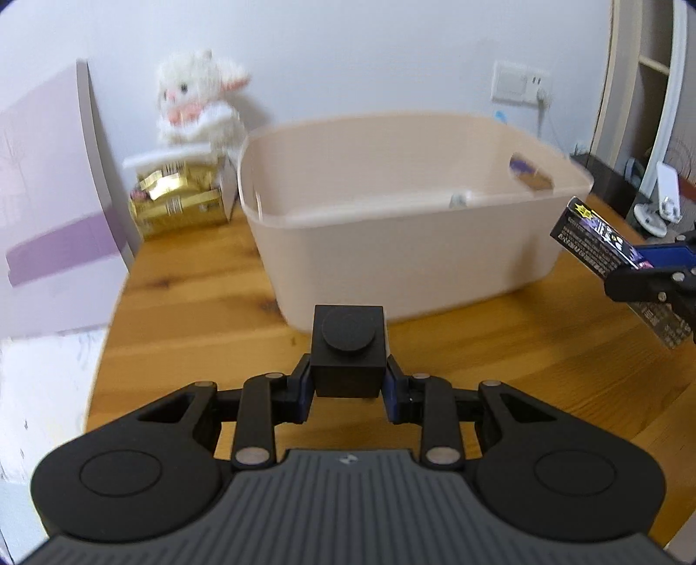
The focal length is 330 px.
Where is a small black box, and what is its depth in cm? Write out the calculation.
Pixel: (348, 350)
Opposite edges: (311, 350), (386, 352)
Apparent span = sqrt((386 - 311)^2 + (352 - 350)^2) = 75 px
True span: about 3.1 cm
Distance = focal length * true span / apparent span = 330 * 3.1 / 75 = 13.6 cm
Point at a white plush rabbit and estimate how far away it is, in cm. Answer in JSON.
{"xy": [198, 104], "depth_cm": 39.1}
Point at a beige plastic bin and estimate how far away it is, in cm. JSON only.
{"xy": [392, 257], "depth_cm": 20.4}
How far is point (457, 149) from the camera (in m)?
0.374
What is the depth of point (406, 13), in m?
0.433
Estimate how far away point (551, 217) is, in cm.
21.3
